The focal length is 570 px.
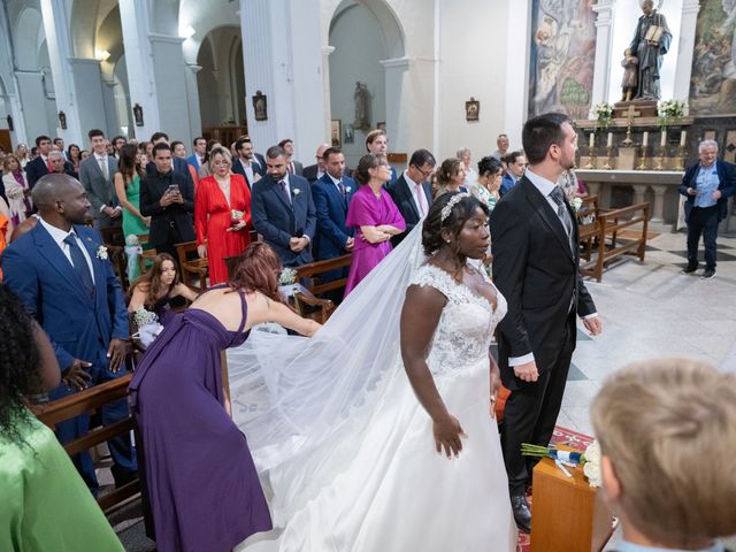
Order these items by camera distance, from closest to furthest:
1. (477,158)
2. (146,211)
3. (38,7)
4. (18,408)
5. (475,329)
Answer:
(18,408), (475,329), (146,211), (477,158), (38,7)

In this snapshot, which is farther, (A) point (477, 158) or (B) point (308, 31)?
(A) point (477, 158)

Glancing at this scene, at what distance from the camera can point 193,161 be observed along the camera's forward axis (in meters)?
8.64

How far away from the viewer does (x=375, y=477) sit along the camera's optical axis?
2.35 metres

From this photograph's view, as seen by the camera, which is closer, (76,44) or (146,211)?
(146,211)

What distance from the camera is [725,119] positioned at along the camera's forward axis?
1062cm

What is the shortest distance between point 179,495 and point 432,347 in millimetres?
1246

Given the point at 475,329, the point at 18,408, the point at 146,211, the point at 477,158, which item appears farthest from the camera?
the point at 477,158

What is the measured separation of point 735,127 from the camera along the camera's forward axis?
412 inches

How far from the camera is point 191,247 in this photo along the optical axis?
624cm

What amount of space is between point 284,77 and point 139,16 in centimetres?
482

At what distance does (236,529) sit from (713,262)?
24.4 feet

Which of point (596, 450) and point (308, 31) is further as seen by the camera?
point (308, 31)

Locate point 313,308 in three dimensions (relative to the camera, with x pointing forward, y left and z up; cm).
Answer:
(474, 46, -27)

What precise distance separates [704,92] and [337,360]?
446 inches

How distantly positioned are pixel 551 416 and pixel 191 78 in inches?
693

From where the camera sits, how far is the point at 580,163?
12570 mm

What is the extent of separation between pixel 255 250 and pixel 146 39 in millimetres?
11758

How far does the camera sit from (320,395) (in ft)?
10.1

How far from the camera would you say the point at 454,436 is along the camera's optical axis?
2234mm

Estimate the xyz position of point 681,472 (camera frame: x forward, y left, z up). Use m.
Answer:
(0.82, -0.45, -0.28)

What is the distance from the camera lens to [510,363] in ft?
8.61

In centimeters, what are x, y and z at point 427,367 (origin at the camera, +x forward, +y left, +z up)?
(221, -23, -36)
